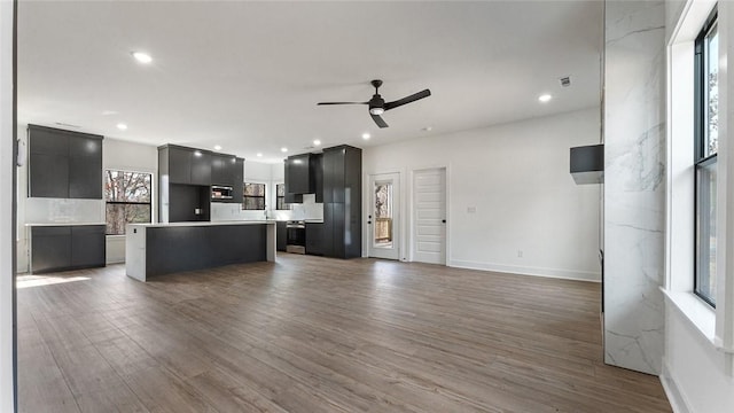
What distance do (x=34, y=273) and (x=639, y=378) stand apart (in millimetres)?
8406

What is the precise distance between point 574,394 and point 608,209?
4.32 ft

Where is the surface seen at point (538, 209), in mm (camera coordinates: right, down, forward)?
(2926, 49, 5148)

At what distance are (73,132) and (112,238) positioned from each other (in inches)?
88.4

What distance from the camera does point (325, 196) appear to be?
7582 millimetres

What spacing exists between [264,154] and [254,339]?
6560 mm

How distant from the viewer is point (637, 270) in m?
2.16

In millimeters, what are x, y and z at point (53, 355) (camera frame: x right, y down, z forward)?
(-2453, 1162, 2359)

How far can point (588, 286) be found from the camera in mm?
4441

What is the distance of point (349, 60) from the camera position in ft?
10.4

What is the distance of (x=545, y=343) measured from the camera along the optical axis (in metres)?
2.57

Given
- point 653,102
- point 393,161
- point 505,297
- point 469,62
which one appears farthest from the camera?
point 393,161

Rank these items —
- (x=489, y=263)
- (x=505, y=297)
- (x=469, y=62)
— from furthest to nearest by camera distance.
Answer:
(x=489, y=263), (x=505, y=297), (x=469, y=62)

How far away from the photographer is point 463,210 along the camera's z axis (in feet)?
19.5

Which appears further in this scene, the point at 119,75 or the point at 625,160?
the point at 119,75

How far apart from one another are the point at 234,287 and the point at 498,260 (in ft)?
14.7

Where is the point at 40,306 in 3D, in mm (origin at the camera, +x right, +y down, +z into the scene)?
(-3777, 1162, 3492)

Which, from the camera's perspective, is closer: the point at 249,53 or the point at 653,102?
the point at 653,102

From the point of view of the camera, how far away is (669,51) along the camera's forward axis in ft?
6.47

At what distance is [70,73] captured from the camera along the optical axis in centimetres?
345

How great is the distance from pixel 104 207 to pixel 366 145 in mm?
5849

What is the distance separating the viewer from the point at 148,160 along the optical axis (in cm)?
711
